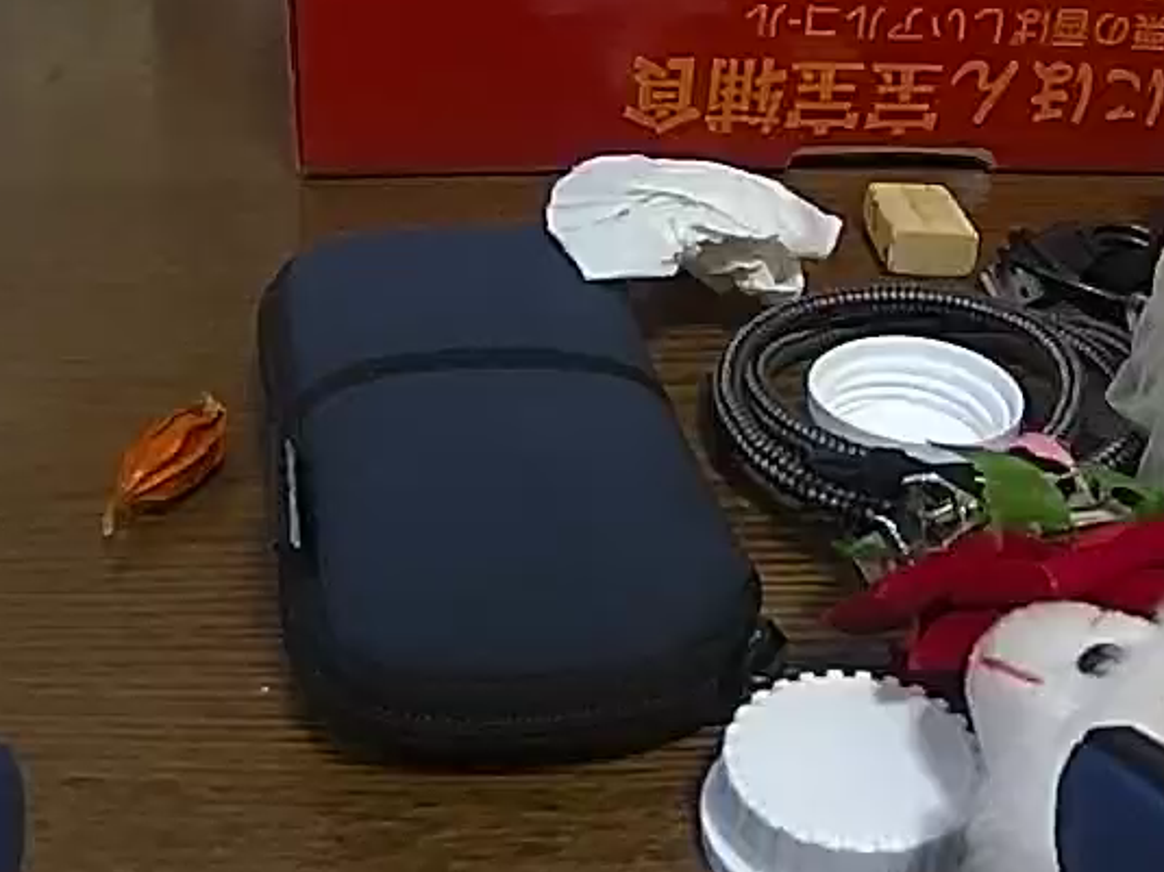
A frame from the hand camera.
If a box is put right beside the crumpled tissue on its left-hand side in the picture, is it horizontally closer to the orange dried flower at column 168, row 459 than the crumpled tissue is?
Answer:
Yes
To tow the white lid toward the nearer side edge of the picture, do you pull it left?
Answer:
No
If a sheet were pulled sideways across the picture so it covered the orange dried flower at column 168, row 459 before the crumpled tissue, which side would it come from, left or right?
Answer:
Left
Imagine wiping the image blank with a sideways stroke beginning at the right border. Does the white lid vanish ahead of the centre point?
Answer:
Yes
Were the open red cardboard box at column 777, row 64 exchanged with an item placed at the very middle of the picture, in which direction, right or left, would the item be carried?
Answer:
Right
